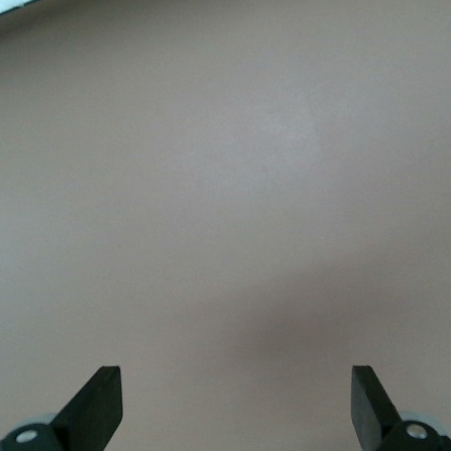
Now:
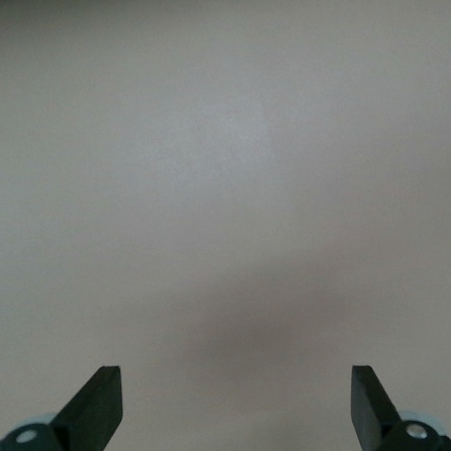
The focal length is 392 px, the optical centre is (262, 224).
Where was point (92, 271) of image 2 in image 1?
[141, 281]
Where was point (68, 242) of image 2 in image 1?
[117, 253]
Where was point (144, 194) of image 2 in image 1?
[190, 201]
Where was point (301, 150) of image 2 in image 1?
[351, 147]
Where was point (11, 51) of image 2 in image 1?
[59, 68]
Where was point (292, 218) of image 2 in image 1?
[344, 220]
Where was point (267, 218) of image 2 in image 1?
[318, 221]
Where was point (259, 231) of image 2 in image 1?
[310, 235]
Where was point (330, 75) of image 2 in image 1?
[380, 63]
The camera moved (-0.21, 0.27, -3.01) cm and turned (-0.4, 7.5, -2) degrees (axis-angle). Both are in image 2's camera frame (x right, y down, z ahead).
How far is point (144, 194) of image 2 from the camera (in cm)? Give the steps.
Same point in image 1: (190, 201)
Lens distortion: small
With the camera's turn undone = (190, 201) rotated by (0.4, -7.5, 2) degrees = (136, 194)
Parallax in x = 136 − 144 = -8 px, too small to triangulate
Depth ≈ 56.2 cm
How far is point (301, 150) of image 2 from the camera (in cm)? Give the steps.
Same point in image 1: (351, 147)
Lens distortion: small
With the camera's turn undone = (351, 147) rotated by (0.4, -7.5, 2) degrees = (301, 148)
Parallax in y = 148 − 150 = -2 px, too small to triangulate
Depth ≈ 56.6 cm
